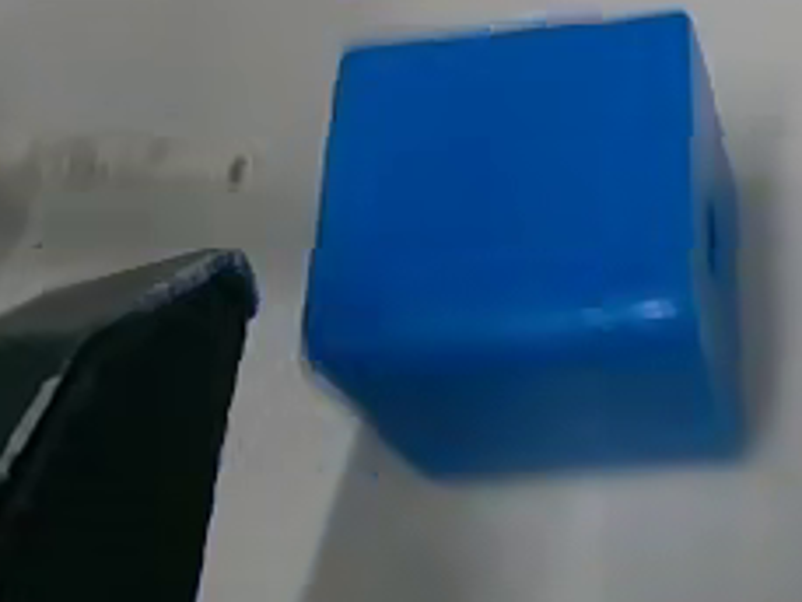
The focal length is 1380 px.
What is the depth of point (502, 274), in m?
0.098
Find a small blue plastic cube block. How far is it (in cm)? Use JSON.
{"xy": [520, 278], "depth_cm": 9.7}
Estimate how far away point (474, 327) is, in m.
0.097
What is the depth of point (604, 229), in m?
0.098
